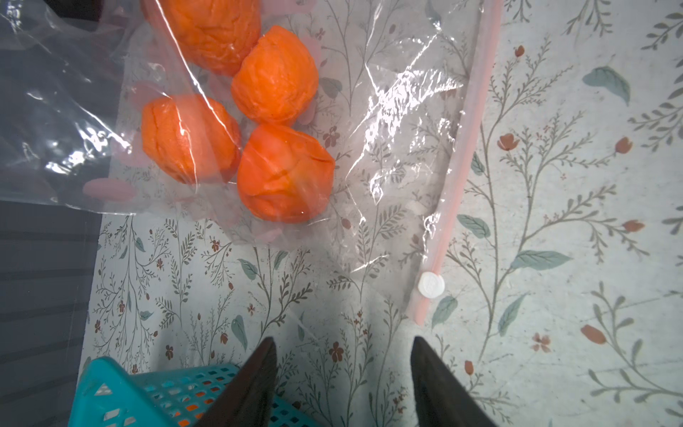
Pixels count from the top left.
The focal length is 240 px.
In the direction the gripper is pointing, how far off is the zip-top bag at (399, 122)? 0.149 metres.
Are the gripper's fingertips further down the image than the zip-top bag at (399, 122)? Yes.
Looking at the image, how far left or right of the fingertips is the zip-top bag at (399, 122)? 0.049 metres right.
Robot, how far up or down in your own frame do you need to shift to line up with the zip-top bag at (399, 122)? 0.061 metres up.
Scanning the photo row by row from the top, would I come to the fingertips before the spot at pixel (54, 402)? Yes.
